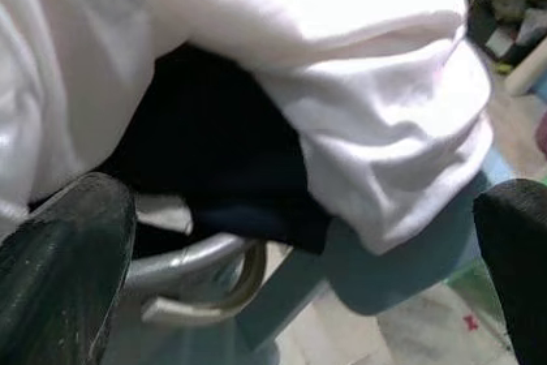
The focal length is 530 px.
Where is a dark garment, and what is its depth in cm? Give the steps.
Pixel: (209, 141)
Endpoints: (194, 221), (274, 105)
Span in the image = √((274 - 194)² + (221 - 105)²) = 141 px
Actual span ≈ 7.8 cm
Distance = focal length · actual span / span in the image = 530 · 7.8 / 141 = 29.3 cm
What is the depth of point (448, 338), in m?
0.998
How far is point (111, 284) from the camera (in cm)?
8.9
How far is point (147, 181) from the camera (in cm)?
28.9
